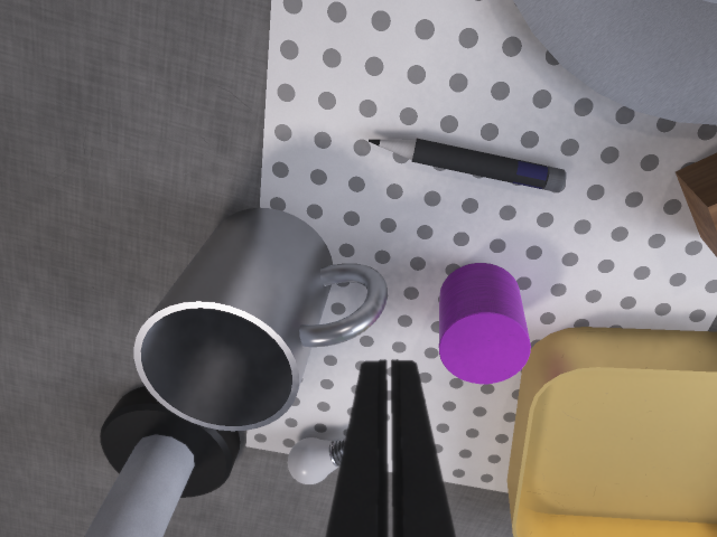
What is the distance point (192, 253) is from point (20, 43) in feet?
0.425

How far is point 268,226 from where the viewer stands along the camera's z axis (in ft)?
0.986

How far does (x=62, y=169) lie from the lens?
32.3cm

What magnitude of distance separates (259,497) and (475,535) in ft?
0.544

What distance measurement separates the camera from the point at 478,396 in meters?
0.367

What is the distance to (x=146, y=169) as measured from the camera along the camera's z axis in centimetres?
31.6

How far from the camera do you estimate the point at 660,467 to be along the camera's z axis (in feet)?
1.231

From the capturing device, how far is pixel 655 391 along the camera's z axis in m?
0.344

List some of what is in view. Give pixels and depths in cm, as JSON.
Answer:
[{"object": "cylinder", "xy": [482, 324], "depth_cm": 28.0}, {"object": "mug", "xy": [229, 349], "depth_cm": 31.9}, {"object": "tray", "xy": [681, 434], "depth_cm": 35.9}, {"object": "bulb", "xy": [314, 459], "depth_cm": 38.0}, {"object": "marker", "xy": [477, 163], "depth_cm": 27.8}]

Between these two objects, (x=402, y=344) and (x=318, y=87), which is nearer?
(x=318, y=87)

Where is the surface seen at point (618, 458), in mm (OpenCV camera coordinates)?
(172, 125, 375)

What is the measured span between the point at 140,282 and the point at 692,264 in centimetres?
31.2

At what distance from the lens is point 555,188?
27.9 centimetres

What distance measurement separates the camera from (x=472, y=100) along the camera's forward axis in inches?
10.80

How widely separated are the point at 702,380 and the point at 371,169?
0.234 m

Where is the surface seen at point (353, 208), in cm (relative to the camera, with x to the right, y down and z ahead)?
(-0.3, -3.2, 31.1)
